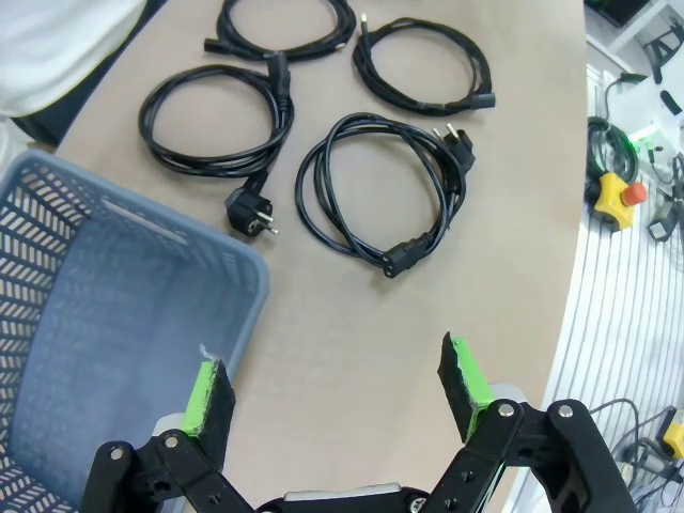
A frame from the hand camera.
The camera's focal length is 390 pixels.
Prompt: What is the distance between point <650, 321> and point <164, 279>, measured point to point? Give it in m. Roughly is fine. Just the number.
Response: 0.82

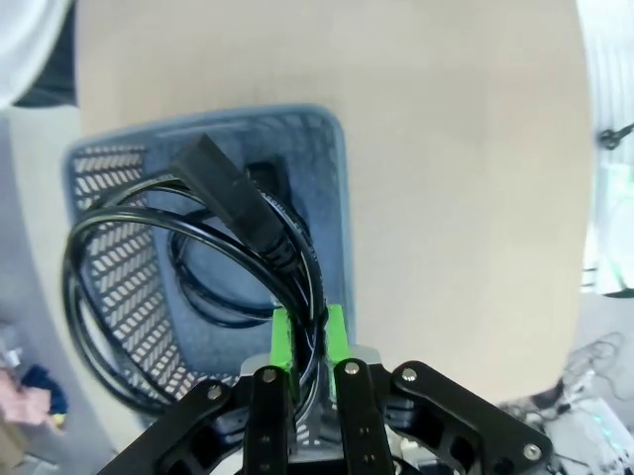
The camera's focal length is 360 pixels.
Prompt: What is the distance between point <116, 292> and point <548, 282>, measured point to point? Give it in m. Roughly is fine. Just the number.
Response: 0.48

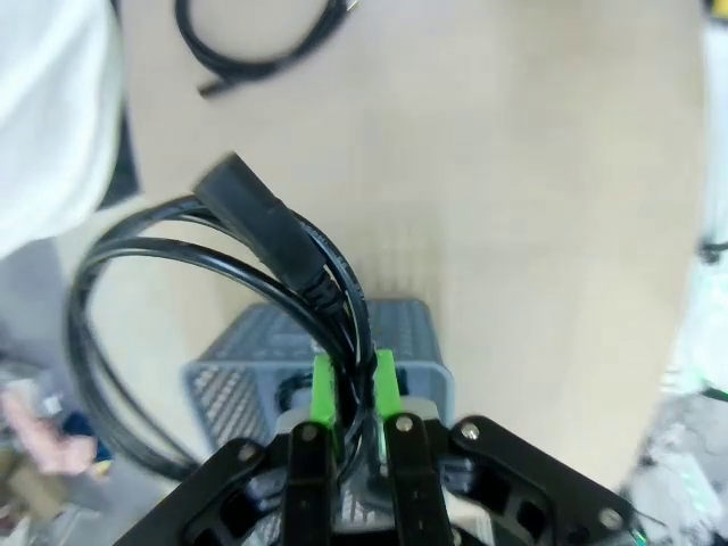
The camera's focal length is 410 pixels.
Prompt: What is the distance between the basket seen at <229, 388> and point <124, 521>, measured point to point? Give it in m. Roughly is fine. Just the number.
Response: 3.06

